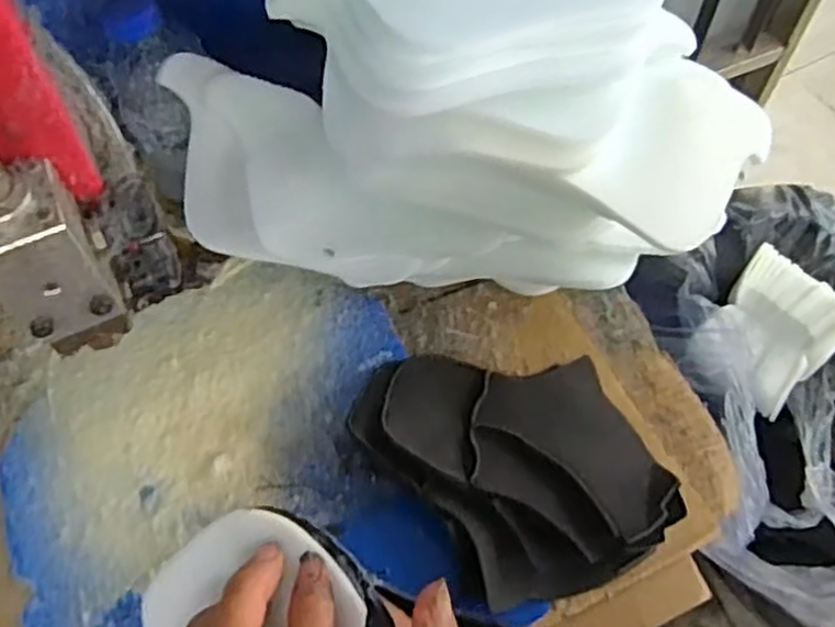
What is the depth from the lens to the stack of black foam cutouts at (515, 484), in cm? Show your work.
Edge pixels: (421, 355), (596, 589)
Actual size across the line of sight ≈ 19.6 cm
Size in pixels = √((596 - 421)² + (589 - 355)²) = 292 px
Focal length ≈ 780 px
Depth = focal length · actual size / size in pixels = 780 · 19.6 / 292 = 52.4 cm
